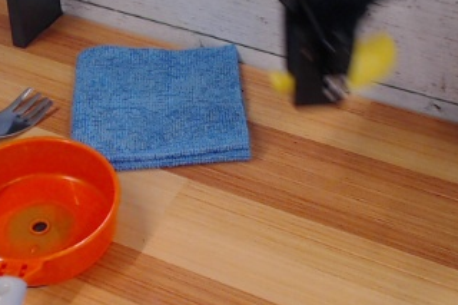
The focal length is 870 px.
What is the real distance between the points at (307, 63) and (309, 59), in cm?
0.3
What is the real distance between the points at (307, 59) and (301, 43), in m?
0.009
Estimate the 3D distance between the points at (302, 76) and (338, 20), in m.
0.041
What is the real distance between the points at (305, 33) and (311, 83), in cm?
3.6
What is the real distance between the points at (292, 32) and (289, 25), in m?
0.005
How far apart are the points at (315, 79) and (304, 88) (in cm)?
1.0
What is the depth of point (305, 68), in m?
0.423
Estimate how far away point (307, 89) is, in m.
0.445
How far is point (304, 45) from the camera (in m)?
0.413
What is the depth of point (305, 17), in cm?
45.3
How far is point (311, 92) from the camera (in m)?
0.446
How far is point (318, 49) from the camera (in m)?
0.415
